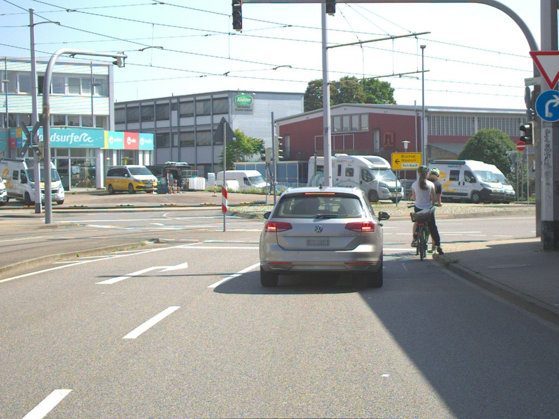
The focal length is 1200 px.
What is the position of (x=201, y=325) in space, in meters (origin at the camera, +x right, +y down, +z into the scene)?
(-0.84, 1.24, 12.87)

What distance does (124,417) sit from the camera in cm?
789

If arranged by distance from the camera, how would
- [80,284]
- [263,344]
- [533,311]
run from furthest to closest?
1. [80,284]
2. [533,311]
3. [263,344]

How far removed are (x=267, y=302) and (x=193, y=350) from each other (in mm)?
4547

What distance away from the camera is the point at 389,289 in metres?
17.3

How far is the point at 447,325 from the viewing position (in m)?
13.0

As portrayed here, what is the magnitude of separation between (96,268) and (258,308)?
24.6 feet

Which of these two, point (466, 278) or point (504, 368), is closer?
point (504, 368)

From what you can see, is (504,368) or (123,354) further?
(123,354)

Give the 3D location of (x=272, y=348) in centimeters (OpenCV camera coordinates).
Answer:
(-7, 129, 1115)

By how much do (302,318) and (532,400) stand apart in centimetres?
544

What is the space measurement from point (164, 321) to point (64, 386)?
4.22 metres

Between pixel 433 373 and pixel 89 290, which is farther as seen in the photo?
pixel 89 290

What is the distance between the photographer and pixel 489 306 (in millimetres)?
14985

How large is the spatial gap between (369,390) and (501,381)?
1.16m

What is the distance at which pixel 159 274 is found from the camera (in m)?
19.9

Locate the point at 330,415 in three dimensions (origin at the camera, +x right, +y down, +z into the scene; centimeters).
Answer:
(34, 136, 795)

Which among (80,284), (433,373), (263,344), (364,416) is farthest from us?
(80,284)

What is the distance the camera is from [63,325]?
42.1 feet

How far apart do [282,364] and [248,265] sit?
12.2 metres

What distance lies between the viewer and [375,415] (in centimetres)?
788

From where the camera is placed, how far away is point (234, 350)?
11.1 metres

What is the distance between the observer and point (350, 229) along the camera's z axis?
16703 mm
